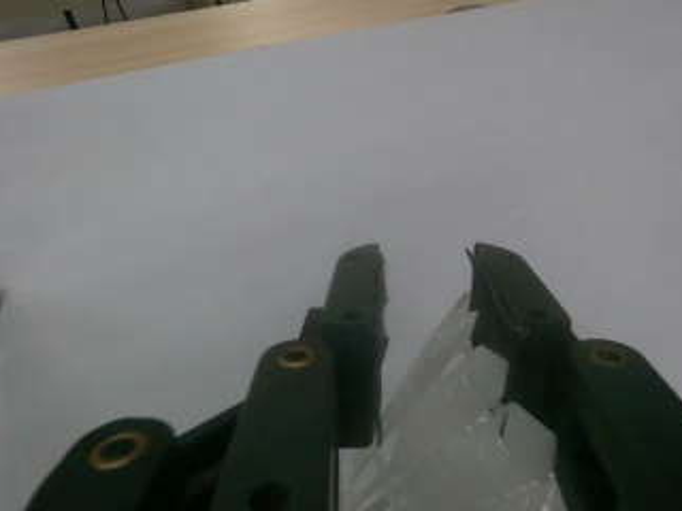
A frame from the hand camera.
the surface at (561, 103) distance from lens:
223 millimetres
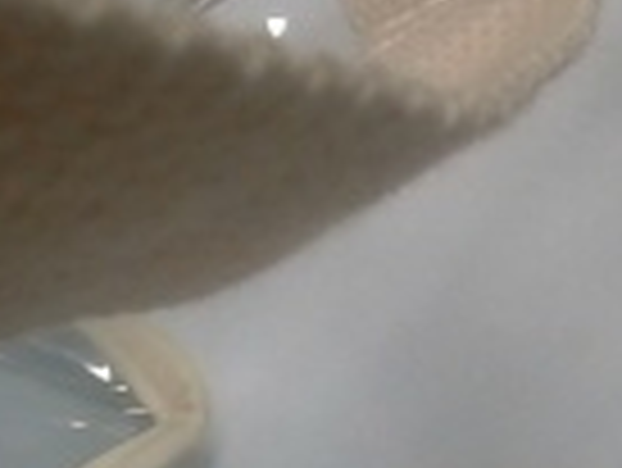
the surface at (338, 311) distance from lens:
201 millimetres
